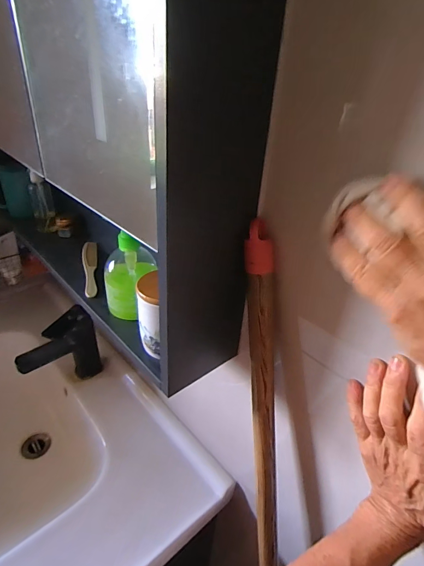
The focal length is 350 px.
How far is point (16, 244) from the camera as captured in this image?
2.789ft

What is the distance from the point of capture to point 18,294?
954 mm

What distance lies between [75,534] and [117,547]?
0.222 feet

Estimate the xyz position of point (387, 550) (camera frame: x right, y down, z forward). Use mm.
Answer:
(145, 221, 289)

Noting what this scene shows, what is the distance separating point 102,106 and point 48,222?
1.460ft

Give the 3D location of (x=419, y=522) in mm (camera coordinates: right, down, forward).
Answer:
(171, 197, 290)

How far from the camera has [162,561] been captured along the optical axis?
51.0cm

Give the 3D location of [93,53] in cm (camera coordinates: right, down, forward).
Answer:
(-9.9, -19.2, 28.7)

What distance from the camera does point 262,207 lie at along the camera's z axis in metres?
0.346

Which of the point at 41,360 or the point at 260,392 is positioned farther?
the point at 41,360

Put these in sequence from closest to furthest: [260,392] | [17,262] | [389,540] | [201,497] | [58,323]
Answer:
[389,540]
[260,392]
[201,497]
[58,323]
[17,262]

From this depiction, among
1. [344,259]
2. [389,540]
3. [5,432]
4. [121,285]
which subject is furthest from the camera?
[5,432]

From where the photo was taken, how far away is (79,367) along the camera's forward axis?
745mm

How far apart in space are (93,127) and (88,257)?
0.330m

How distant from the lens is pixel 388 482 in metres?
0.309

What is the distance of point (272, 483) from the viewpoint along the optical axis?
0.438m

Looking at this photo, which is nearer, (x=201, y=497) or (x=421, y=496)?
(x=421, y=496)

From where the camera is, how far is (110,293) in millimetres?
469

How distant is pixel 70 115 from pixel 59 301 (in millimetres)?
868

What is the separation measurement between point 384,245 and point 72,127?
32.3cm

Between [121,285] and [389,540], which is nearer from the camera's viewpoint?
[389,540]

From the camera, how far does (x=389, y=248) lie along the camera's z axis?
23.1 centimetres

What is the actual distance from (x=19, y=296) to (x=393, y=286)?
0.980 metres
